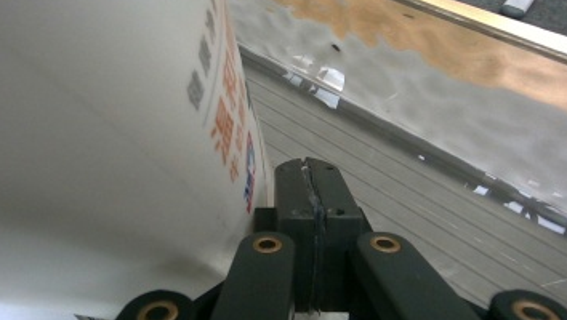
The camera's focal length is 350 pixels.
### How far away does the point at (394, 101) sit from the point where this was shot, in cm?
18.5 cm

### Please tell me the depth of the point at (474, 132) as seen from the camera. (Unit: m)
0.166 m

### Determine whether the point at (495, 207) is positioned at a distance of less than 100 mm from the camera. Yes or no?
no

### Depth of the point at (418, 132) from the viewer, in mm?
189 mm

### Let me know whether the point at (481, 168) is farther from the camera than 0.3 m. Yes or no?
no

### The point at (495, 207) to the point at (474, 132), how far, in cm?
3.9 cm

